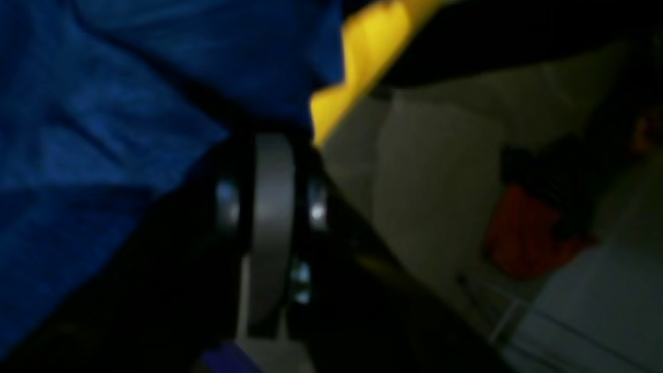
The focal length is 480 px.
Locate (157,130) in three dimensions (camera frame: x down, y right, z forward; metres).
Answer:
(-0.017, -0.052, 0.138)

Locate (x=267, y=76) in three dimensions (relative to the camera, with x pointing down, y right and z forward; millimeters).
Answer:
(-33, -19, 141)

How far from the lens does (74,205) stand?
132 millimetres

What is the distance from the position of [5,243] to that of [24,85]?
0.045 meters

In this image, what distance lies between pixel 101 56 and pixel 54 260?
6.1 centimetres

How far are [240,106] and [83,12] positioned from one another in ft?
0.169

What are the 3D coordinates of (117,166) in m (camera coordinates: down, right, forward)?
(-0.006, -0.064, 0.136)

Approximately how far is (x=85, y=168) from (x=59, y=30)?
40 mm

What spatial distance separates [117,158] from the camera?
136 mm

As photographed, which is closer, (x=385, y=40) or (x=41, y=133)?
(x=41, y=133)

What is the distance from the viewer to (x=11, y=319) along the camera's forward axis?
12.3 cm

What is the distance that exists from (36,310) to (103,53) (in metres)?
0.076

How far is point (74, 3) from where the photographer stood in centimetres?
12.6

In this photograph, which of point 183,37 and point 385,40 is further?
point 385,40

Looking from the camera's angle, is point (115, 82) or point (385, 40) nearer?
point (115, 82)

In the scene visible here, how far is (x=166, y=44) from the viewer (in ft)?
0.442

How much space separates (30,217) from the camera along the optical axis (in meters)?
0.128

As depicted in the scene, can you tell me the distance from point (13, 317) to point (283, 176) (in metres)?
0.093

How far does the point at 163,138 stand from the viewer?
13.8cm

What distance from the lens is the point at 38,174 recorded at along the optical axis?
12.9cm

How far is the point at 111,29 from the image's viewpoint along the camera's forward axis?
0.130 meters
